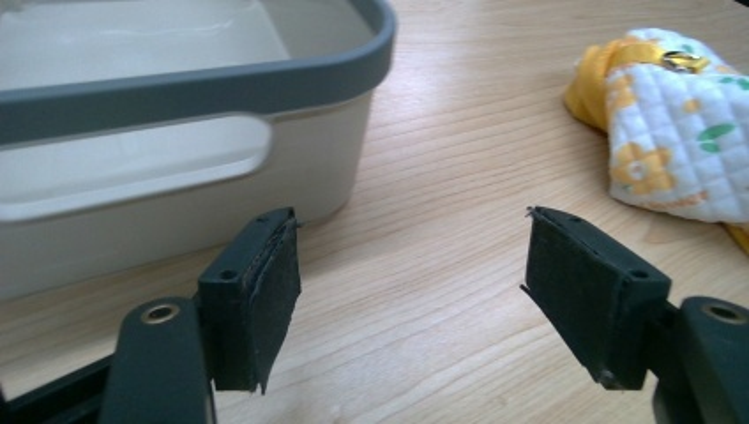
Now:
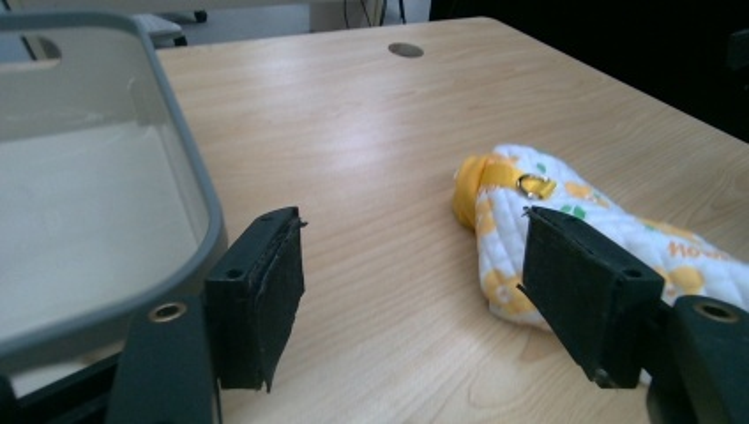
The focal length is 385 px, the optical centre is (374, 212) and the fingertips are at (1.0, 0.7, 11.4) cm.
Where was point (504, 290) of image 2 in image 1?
[638, 166]
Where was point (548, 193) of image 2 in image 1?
[703, 66]
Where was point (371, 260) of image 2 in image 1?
[484, 137]
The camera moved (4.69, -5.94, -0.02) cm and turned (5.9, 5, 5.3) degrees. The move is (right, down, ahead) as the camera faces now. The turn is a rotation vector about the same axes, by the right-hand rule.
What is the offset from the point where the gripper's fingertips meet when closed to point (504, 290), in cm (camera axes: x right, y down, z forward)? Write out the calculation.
Same point in image 1: (638, 166)
Lens distortion: small
With the camera's turn undone = (638, 166) rotated by (-5.9, -5, -5.3) degrees = (586, 186)
Disparity in y = 186 - 290 = -104 px
Pixels from centre = 186 - 212 = -26 px
Depth = (focal length · move down - pixels from centre · move ahead) / disparity = (385 · (-5.94) - (-26) · (-0.02)) / (-104) = (-2286.9 - 0.52) / (-104) = -2287.42 / (-104) = 22.0 cm
Right of the camera = (x - centre x) · depth / focal length = (504 - 374) · 22.0 / 385 = 7.4 cm
Down from the camera = (y - centre y) · depth / focal length = (290 - 212) · 22.0 / 385 = 4.5 cm
From the fingertips = (right, down, depth) - fingertips = (7.4, 4.5, 22.0) - (1.0, 0.7, 11.4) = (6.4, 3.8, 10.6) cm
Between the fingers? no
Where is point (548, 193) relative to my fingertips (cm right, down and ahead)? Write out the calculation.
Same point in image 1: (703, 66)
Lens distortion: small
With the camera's turn undone = (703, 66) rotated by (-5.9, -5, -5.3) degrees = (628, 92)
Disparity in y = 92 - 193 = -101 px
Pixels from centre = 92 - 212 = -120 px
Depth = (focal length · move down - pixels from centre · move ahead) / disparity = (385 · (-5.94) - (-120) · (-0.02)) / (-101) = (-2286.9 - 2.4) / (-101) = -2289.3 / (-101) = 22.7 cm
Right of the camera = (x - centre x) · depth / focal length = (548 - 374) · 22.7 / 385 = 10.3 cm
Down from the camera = (y - centre y) · depth / focal length = (193 - 212) · 22.7 / 385 = -1.1 cm
From the fingertips = (right, down, depth) - fingertips = (10.3, -1.1, 22.7) - (1.0, 0.7, 11.4) = (9.3, -1.8, 11.3) cm
Between the fingers? no
